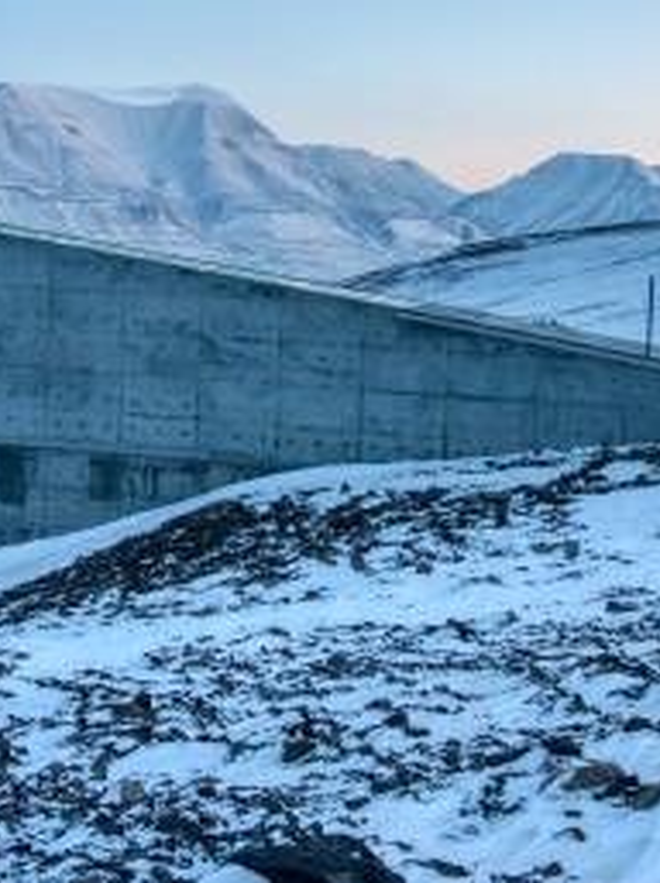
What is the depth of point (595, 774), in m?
6.477
